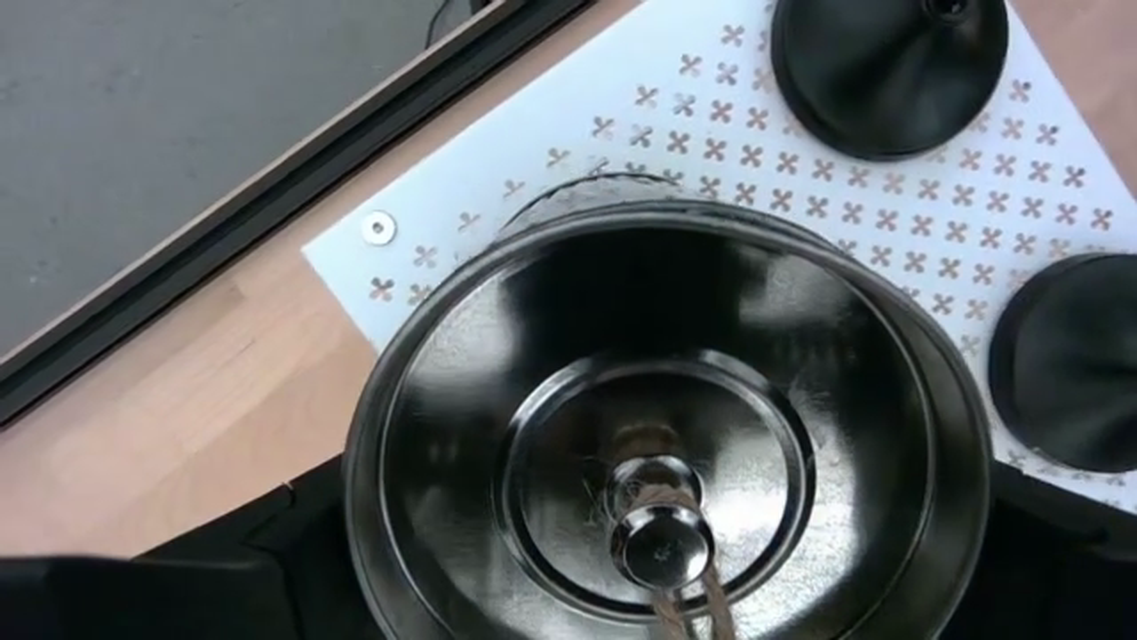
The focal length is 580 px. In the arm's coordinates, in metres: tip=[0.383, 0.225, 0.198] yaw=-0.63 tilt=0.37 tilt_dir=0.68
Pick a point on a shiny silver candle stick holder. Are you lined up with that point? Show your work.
Shiny silver candle stick holder: at (663, 548)
Spot straight below the gripper: (626, 426)
Error right in the picture ≈ -0.004 m
Error up in the picture ≈ -0.006 m
Picture right, in the arm's axes = (cos(yaw), sin(yaw)) = (cos(-0.63), sin(-0.63)) = (0.808, -0.589)
Picture up, in the arm's axes = (-sin(yaw), cos(yaw)) = (0.589, 0.808)
Move = error right × picture right + error up × picture up = -0.004 × (0.808, -0.589) + (-0.006) × (0.589, 0.808) = (-0.007, -0.002) m
Goal = tip + move = (0.383, 0.225) + (-0.007, -0.002) = (0.376, 0.223) m
Length of the move = √((-0.007)² + (-0.002)²) = 0.007 m
Lined up (within 0.02 m)? 0.007 < 0.02, so yes
